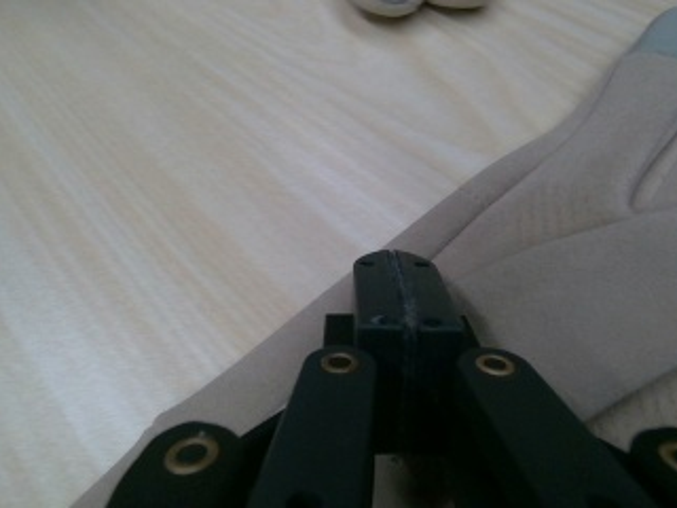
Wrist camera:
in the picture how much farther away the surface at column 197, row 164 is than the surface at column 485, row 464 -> ~82 mm
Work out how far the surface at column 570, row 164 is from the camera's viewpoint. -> ~119 mm
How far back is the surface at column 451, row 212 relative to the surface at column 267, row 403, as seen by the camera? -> ~24 mm
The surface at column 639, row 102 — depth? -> ~127 mm
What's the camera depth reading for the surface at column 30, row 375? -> ~119 mm
